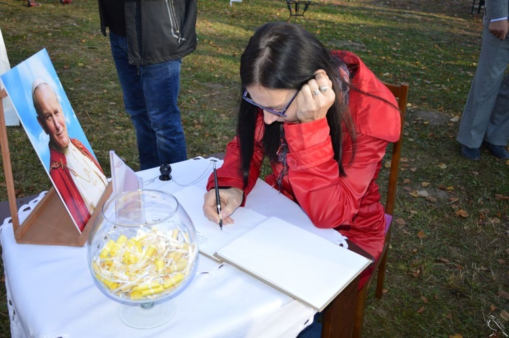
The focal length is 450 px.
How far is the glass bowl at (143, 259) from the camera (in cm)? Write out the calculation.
Edges: (142, 189), (142, 329)
Real size ≈ 31.3 cm
Size in pixels = 329 - 189 = 140 px
Distance = focal length · real size / size in pixels = 450 · 31.3 / 140 = 100.6 cm
